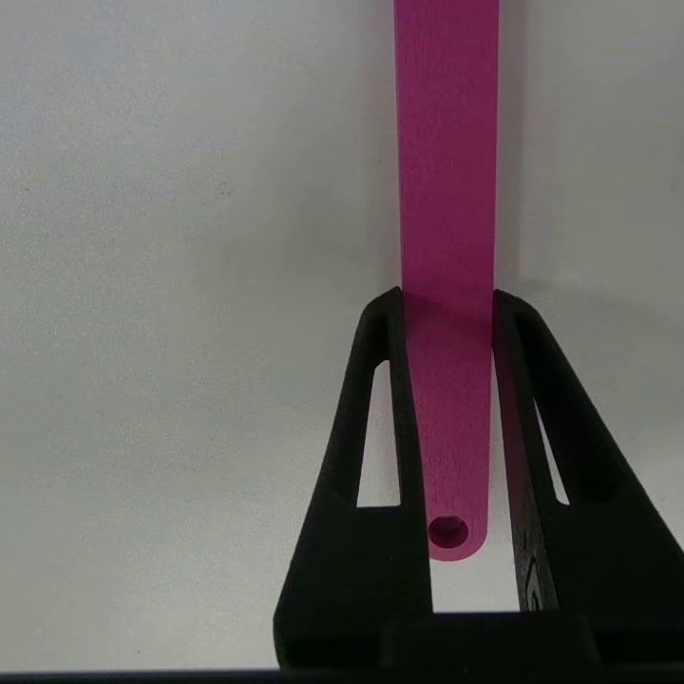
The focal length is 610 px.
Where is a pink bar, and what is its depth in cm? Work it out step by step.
Pixel: (444, 27)
Endpoints: (402, 280), (492, 280)
Span in pixels = 492 - 402 = 90 px
True span ≈ 1.6 cm
Depth = focal length · true span / span in pixels = 610 · 1.6 / 90 = 10.8 cm
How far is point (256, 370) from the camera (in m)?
0.132
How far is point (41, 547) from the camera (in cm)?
14.4
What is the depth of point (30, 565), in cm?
14.5
